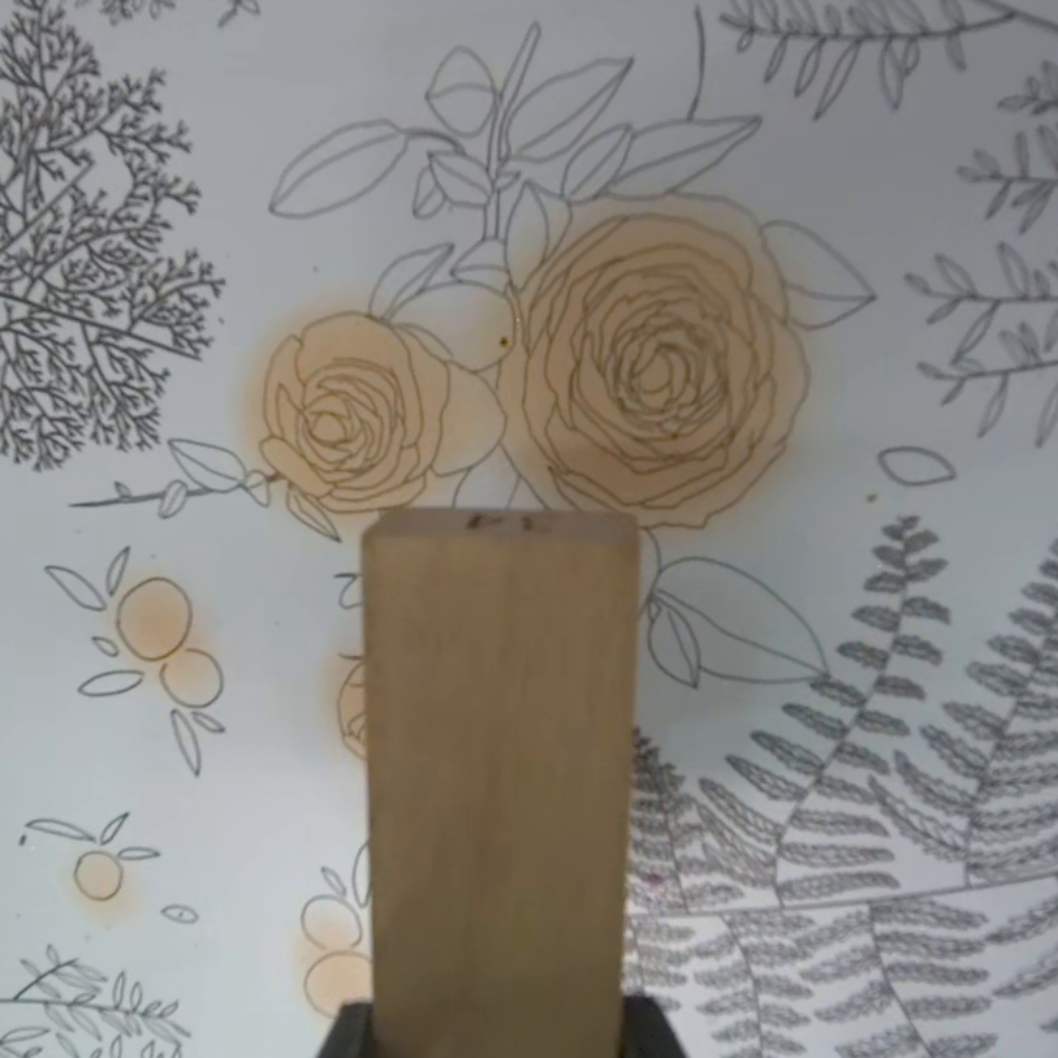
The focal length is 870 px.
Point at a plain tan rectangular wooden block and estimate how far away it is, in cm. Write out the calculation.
Pixel: (502, 594)
Endpoints: (374, 901), (622, 906)
Apparent span = √((622 − 374)² + (906 − 901)²) = 248 px
Real span ≈ 2.4 cm
Distance = focal length × real span / apparent span = 870 × 2.4 / 248 = 8.4 cm
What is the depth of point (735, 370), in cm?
11.5
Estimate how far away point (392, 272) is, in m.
0.120
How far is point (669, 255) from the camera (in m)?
0.115
